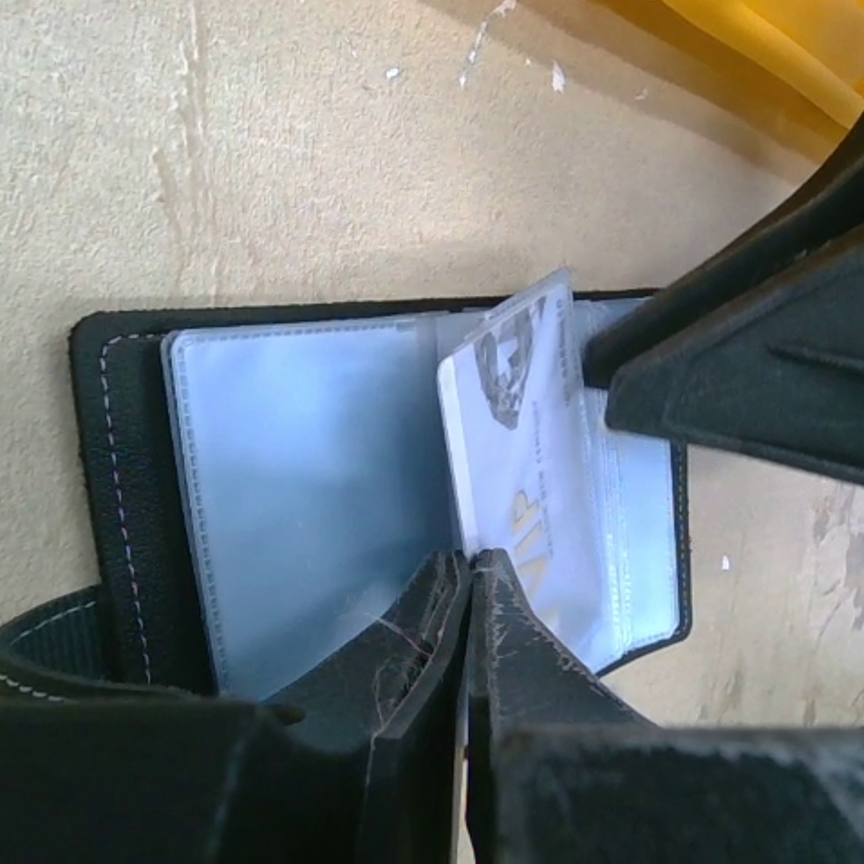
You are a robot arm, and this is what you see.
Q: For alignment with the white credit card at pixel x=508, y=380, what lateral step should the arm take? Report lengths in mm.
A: 7 millimetres right.
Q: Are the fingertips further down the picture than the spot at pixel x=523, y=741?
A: No.
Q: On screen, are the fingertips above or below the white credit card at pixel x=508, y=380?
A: Below.
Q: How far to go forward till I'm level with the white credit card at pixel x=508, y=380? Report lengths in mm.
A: 31 millimetres.
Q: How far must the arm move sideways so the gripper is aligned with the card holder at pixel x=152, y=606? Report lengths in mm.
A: 49 millimetres left.
